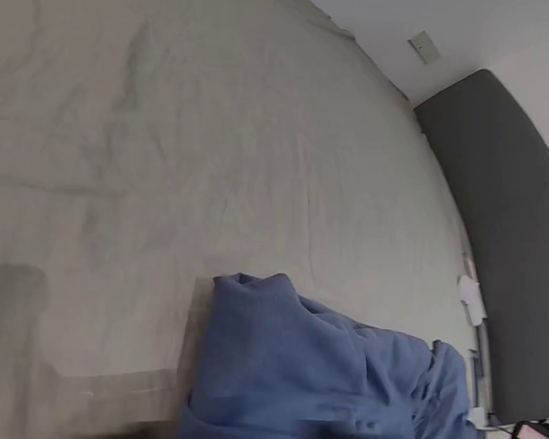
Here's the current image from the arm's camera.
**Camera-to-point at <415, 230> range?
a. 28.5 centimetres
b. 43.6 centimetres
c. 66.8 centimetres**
b.

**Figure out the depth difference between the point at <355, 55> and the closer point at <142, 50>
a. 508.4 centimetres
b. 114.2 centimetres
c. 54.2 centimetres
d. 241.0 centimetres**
c.

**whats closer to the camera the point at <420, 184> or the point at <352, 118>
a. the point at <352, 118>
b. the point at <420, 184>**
a.

